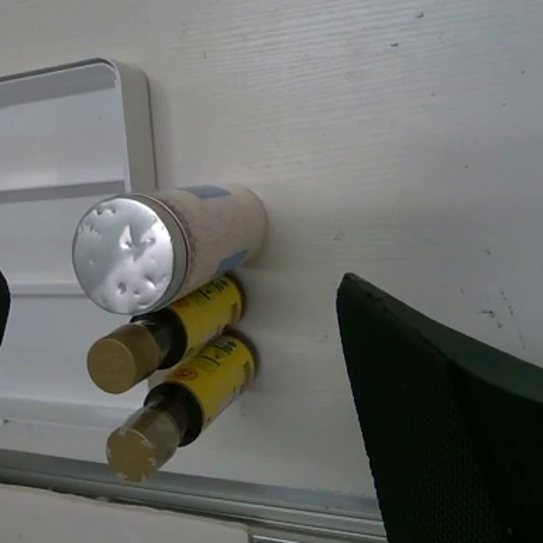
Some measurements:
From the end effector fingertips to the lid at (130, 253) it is 11 cm.
